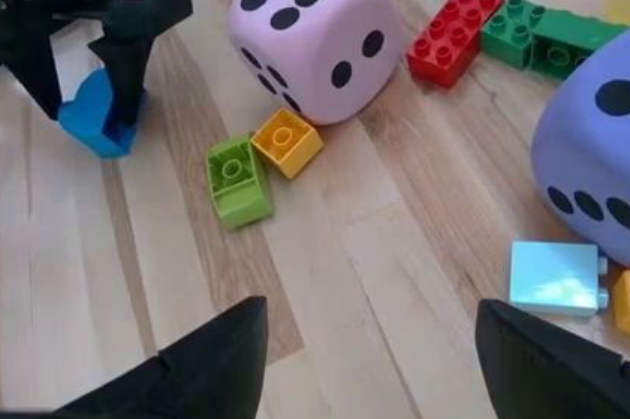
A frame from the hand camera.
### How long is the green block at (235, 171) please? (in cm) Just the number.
5.6

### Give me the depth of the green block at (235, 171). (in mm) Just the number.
318

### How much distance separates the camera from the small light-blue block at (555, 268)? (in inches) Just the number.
9.1

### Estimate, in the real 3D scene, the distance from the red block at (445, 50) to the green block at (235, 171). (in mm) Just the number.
152

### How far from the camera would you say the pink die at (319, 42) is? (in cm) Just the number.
26.3

